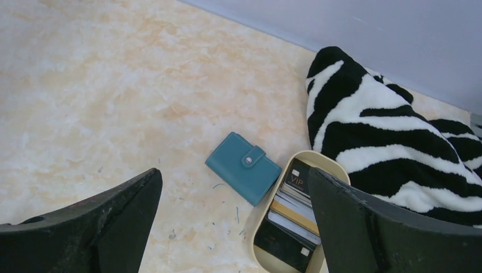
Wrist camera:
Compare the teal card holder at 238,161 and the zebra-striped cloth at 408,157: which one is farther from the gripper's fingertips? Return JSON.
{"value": "zebra-striped cloth"}
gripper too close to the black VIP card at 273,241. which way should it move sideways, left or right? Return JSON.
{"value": "left"}
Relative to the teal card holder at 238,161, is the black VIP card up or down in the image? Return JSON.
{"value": "down"}
